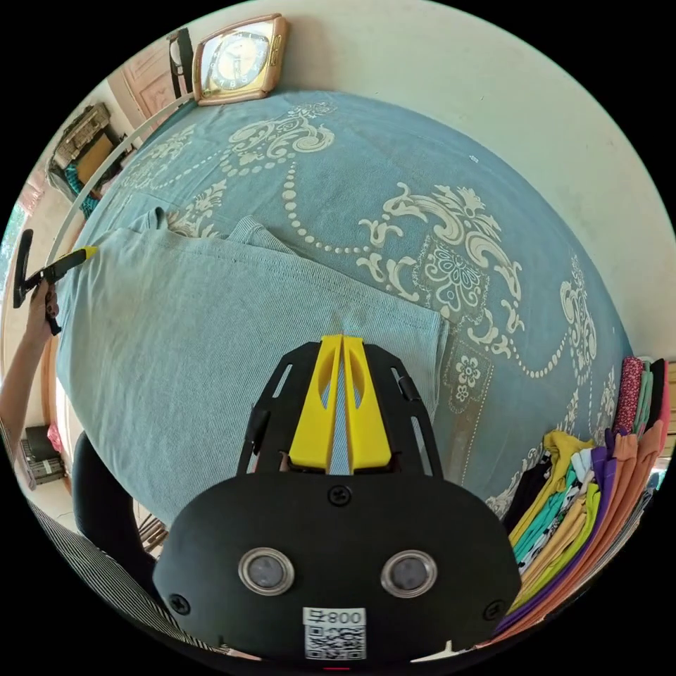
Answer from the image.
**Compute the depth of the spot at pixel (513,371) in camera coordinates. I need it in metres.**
Roughly 0.235 metres from the viewpoint.

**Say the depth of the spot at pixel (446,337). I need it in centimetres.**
I'd estimate 23.2 centimetres.

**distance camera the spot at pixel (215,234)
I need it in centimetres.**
Somewhere near 23.8 centimetres.

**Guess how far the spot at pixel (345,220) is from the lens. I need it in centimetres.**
It's about 24.8 centimetres away.

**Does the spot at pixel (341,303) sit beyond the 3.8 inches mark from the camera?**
Yes

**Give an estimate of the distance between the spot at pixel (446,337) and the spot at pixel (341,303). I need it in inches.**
Around 5.5 inches, point to point.

